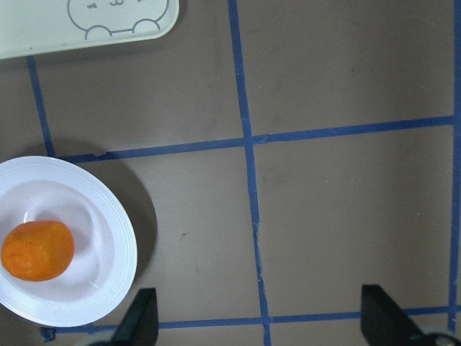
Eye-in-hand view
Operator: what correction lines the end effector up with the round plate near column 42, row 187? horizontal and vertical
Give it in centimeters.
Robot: 24.6 cm to the left and 1.7 cm up
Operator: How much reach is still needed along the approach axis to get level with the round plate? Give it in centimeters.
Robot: 25.1 cm
